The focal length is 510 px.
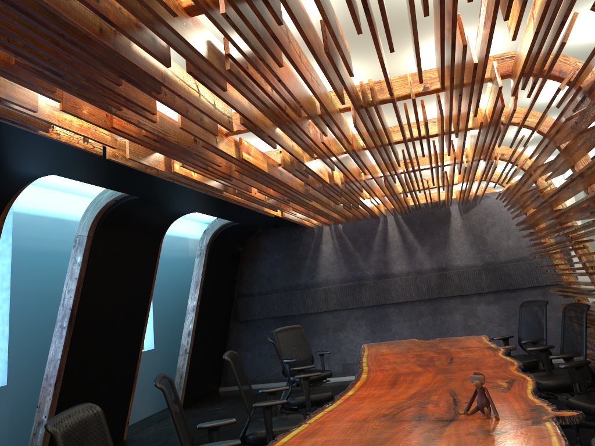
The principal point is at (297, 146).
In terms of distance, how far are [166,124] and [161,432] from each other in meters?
5.56

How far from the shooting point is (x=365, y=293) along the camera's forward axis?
990cm

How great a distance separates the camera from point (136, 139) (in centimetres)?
379

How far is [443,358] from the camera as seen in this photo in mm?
5470

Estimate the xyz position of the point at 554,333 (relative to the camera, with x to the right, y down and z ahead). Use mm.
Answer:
(4486, 3272, 8911)

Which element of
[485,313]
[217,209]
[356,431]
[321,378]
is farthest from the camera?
[485,313]

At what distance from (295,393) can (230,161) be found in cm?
299

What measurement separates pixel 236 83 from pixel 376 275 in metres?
7.67

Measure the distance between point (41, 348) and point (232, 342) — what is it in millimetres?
4434

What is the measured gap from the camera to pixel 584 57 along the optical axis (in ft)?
16.6

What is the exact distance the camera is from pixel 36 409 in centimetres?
643

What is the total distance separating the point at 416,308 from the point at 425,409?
6.48 meters

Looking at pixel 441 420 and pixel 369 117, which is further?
pixel 369 117

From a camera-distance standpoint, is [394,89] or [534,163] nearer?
[394,89]

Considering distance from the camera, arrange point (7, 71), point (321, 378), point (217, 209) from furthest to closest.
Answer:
1. point (217, 209)
2. point (321, 378)
3. point (7, 71)

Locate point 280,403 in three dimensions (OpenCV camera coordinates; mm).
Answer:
(-141, 2181, 4327)

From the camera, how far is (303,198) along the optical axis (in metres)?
7.22

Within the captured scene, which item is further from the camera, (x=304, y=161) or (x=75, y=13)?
(x=304, y=161)

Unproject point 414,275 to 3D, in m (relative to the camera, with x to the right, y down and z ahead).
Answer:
(2.24, 2.47, 9.77)

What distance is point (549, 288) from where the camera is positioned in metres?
9.09

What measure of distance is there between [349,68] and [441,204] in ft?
24.6

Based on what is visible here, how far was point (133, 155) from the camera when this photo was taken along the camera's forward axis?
4.29 meters

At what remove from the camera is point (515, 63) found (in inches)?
146
